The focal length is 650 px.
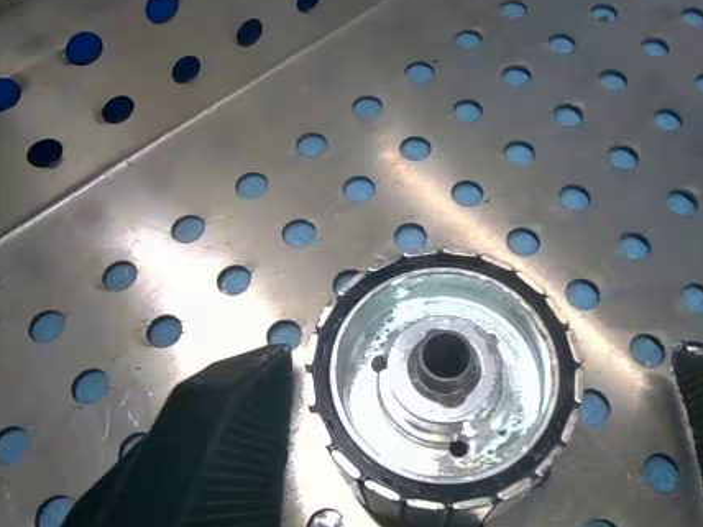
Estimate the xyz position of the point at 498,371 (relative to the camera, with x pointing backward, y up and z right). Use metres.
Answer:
(-0.097, -0.017, 0.022)

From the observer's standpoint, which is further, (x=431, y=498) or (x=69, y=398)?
(x=69, y=398)

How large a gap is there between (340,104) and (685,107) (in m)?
0.08

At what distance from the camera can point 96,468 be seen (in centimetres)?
10.7

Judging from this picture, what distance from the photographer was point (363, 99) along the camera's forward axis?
144 mm

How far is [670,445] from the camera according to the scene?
10.4cm

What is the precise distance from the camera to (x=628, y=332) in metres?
0.11

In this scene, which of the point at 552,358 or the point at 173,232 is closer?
the point at 552,358

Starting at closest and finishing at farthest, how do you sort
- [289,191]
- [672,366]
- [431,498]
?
[431,498]
[672,366]
[289,191]

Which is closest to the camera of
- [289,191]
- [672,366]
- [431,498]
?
[431,498]

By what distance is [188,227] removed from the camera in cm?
12.9

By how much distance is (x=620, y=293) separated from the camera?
0.12 meters

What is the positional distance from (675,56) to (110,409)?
0.468 feet

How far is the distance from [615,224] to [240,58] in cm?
8.5

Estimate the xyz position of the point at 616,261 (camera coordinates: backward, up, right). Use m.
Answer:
(-0.122, 0.000, 0.052)

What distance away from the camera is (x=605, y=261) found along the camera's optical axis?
12.2 cm

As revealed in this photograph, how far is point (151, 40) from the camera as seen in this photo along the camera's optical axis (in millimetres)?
125

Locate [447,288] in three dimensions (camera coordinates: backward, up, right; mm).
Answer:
(-103, -4, 15)

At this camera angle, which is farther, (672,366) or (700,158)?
(700,158)

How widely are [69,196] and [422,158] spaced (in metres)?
0.07

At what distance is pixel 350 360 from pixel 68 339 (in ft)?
0.18

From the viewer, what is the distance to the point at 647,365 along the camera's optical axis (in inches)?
4.38

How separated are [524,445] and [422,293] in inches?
1.11
